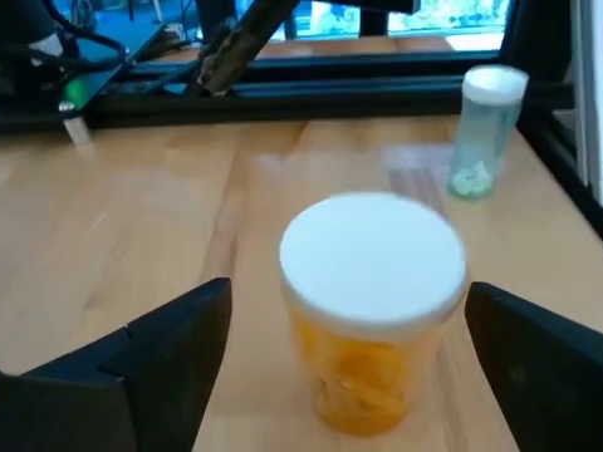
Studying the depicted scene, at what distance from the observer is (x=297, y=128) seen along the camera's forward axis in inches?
11.28

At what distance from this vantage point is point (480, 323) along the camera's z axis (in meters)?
0.102

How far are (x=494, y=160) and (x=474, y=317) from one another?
0.125 m

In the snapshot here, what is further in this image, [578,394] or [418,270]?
[418,270]

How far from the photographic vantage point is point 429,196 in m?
0.220

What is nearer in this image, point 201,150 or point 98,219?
point 98,219

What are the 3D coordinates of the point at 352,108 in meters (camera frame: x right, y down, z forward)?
(0.036, -0.083, 0.288)

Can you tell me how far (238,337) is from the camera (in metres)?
0.160

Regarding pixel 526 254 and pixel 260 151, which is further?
pixel 260 151

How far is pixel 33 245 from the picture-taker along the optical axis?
0.209 m

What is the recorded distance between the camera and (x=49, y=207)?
234mm

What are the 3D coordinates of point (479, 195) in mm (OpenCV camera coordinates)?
(96, -17, 215)

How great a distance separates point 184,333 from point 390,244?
0.173ft

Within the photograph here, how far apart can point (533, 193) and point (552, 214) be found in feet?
0.058

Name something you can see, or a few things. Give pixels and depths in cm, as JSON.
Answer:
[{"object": "teal bottle", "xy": [485, 129], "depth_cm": 19.0}, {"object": "white cap", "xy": [372, 315], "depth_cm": 8.6}]

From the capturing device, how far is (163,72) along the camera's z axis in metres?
0.325

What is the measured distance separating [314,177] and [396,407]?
149mm

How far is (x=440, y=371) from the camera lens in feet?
0.470
